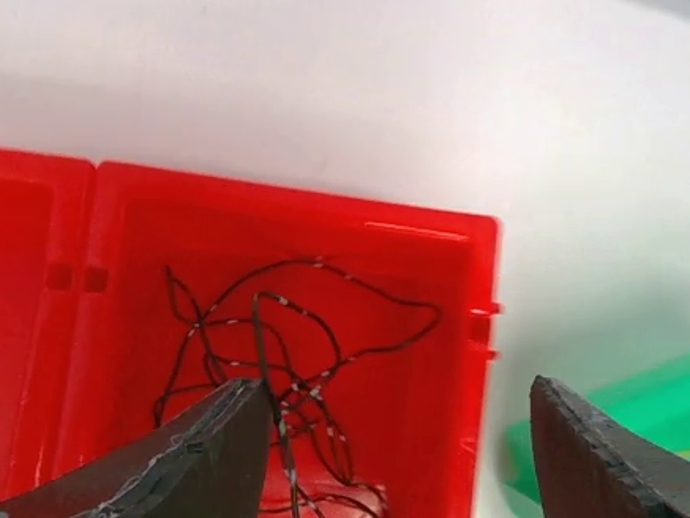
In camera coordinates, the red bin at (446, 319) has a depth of 223 mm.
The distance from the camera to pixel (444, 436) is 210 mm.
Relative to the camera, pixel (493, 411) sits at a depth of 284 mm.
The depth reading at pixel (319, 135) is 301 mm.
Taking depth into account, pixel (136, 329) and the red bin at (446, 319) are 112 mm apart.
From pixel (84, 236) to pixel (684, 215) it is 249 mm.
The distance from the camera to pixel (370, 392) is 276 mm.
